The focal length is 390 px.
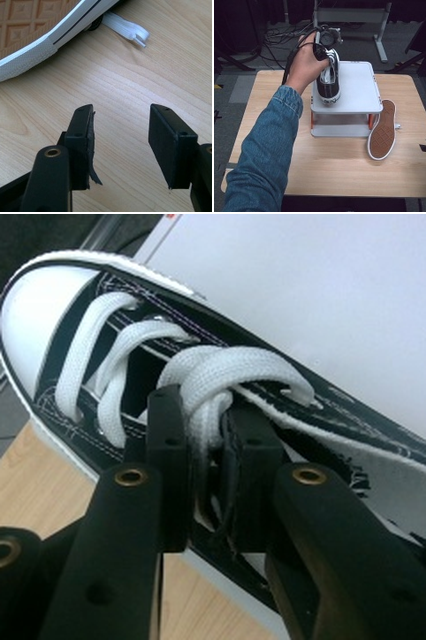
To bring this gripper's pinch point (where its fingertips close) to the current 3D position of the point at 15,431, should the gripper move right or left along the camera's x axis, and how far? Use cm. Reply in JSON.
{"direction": "left", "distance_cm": 62.1}

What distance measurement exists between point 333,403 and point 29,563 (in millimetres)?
92

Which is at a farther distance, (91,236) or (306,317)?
(91,236)

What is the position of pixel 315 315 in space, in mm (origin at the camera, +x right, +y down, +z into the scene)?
(52, -57, 205)

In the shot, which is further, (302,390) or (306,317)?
(306,317)

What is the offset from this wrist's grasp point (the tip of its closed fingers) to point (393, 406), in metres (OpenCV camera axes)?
(0.090, -0.005, 0.080)

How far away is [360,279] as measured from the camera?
201 mm

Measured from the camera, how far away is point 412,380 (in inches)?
7.38

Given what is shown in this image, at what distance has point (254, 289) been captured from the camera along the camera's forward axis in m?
0.217

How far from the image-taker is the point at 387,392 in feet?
0.622

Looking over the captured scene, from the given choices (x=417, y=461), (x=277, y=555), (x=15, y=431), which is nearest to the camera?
(x=277, y=555)

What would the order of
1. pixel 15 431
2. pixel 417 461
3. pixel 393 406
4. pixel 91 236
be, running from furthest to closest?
pixel 91 236 → pixel 15 431 → pixel 393 406 → pixel 417 461

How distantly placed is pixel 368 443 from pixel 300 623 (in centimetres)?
5.3

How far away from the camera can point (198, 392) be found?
0.338 feet

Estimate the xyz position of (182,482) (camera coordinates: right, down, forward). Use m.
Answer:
(-0.007, 0.012, 0.086)

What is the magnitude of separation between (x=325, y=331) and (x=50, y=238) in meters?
1.436

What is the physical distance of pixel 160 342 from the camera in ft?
0.428

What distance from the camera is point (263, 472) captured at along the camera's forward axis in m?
0.085

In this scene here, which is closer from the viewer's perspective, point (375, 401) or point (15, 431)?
point (375, 401)

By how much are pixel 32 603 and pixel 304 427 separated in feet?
0.253

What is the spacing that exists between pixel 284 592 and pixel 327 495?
0.071 ft

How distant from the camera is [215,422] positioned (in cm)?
10.1

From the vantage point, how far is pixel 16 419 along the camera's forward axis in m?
1.172

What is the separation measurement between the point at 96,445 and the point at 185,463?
0.062 m

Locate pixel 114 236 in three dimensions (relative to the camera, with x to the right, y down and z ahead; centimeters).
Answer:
(-33.1, -64.1, 126.2)

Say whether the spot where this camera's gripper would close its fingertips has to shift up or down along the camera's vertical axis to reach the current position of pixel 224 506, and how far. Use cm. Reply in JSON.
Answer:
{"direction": "down", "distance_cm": 2.4}

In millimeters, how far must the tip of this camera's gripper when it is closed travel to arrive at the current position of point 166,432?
20
